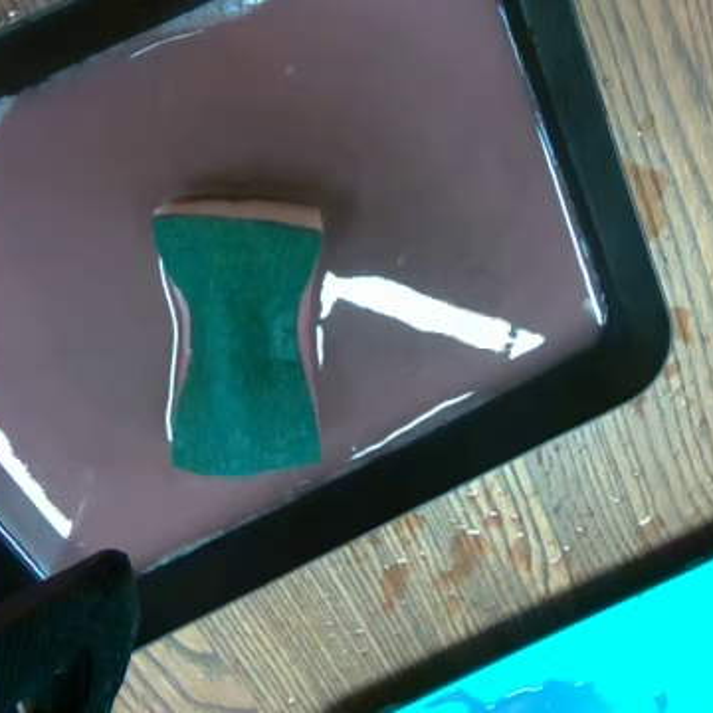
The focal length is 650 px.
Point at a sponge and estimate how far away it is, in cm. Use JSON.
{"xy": [238, 246], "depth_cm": 20.0}
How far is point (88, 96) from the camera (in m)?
0.203
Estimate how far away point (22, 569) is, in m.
0.247
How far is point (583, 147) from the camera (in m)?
0.232
